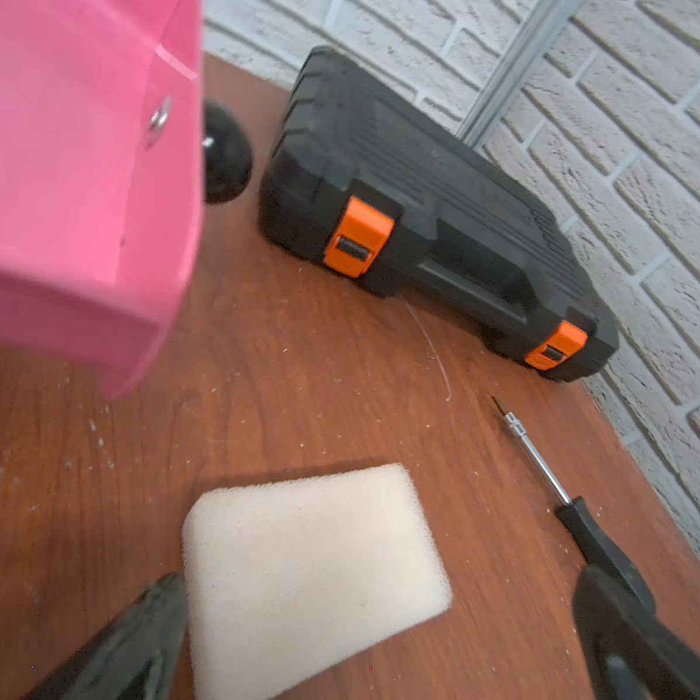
Should the robot shift its gripper right or left to close the space between the gripper and the orange latch seen at column 363, row 229?

left

Looking through the camera, how would the tool case seen at column 382, row 200 have to move, left/right, up/down and forward/back, to end up at the orange latch seen at column 363, row 229? Give it in m. No need to be exact.

left 0.01 / down 0.02 / forward 0.00

